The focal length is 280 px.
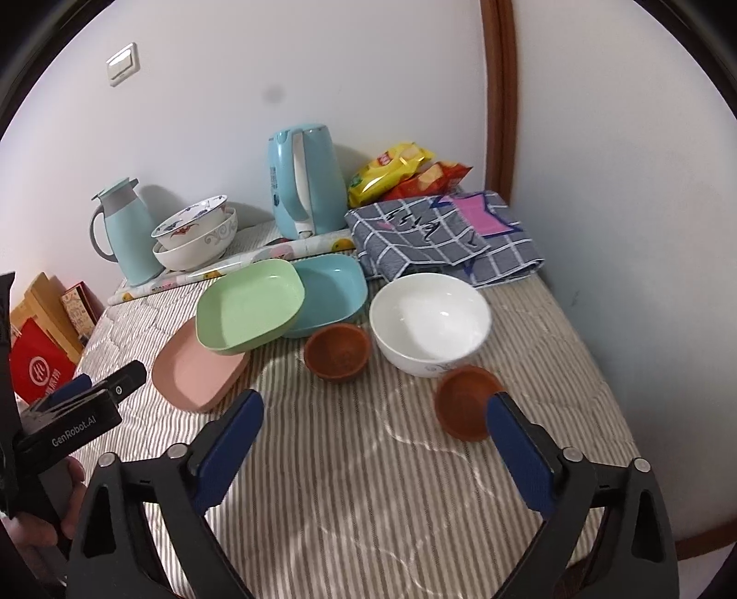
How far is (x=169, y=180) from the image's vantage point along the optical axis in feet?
1.567

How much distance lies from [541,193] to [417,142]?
28.9 cm

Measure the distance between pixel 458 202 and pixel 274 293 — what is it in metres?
0.316

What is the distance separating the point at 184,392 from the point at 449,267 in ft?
1.323

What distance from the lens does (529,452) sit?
0.071 meters

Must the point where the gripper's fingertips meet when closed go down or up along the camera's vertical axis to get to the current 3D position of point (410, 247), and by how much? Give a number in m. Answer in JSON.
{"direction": "up", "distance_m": 0.126}

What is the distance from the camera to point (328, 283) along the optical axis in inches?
15.87

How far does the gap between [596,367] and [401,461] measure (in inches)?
10.52

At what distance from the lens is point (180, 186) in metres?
0.497

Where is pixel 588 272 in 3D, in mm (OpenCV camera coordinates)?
(379, -73, 393)

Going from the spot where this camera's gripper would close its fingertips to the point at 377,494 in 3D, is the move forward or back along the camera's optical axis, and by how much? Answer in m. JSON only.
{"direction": "forward", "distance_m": 0.086}

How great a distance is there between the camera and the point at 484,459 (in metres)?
0.226

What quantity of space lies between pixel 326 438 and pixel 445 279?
214 millimetres

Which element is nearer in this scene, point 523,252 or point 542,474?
point 542,474

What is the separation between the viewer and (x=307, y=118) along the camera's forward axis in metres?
0.469

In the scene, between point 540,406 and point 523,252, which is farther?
point 523,252

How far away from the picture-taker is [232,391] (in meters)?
0.299

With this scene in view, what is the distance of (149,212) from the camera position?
50.8 centimetres

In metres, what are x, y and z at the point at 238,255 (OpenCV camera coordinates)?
(-0.244, -0.106, 0.461)

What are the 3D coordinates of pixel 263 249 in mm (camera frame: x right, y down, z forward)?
(-190, -110, 454)

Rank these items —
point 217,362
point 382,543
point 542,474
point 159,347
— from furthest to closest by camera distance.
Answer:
point 159,347
point 217,362
point 382,543
point 542,474

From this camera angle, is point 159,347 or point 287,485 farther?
point 159,347

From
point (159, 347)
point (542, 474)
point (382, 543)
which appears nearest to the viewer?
point (542, 474)

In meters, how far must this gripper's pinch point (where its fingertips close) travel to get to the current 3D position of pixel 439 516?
0.163

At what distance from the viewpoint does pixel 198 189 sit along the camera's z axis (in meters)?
0.515

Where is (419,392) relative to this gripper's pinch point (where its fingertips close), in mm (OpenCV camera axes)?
(46, 45, 155)

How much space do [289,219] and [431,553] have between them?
50.8cm
